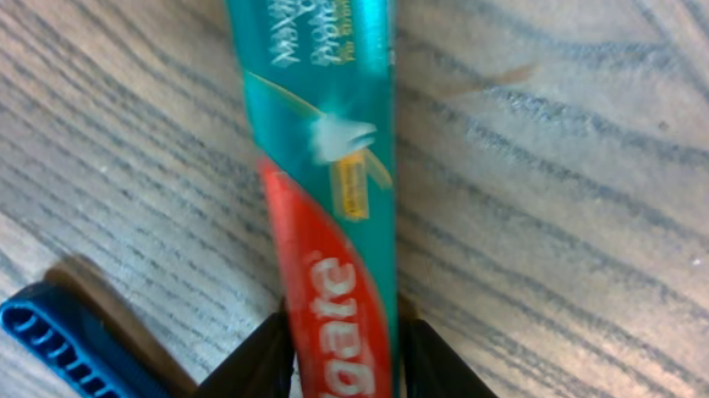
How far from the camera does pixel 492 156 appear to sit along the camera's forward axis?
0.280 feet

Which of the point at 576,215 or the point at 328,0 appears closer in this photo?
the point at 328,0

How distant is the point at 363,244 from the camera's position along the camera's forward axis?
74 mm

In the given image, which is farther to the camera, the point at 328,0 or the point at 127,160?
the point at 127,160

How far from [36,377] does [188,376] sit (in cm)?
3.9

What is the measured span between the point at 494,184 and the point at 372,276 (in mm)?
35

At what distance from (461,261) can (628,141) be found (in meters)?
0.044

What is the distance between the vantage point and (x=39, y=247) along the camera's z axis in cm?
8.8

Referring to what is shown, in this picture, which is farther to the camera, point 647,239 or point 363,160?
point 647,239

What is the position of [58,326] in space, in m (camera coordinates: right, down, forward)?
(-0.063, 0.027, 0.082)

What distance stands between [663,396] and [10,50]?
0.567ft

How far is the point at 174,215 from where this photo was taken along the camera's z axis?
8.7 cm

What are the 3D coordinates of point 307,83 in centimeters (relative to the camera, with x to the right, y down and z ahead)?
(-0.8, -1.9, 6.4)

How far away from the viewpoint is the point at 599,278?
0.312ft

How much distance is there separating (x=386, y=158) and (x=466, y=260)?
36 millimetres

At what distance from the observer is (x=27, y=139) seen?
0.265ft

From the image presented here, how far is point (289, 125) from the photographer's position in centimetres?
6.6

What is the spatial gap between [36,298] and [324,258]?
62mm

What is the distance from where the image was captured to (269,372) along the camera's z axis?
0.241 ft

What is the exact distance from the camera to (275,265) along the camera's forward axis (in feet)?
0.298

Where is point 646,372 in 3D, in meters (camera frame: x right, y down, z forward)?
(0.076, 0.045, 0.104)
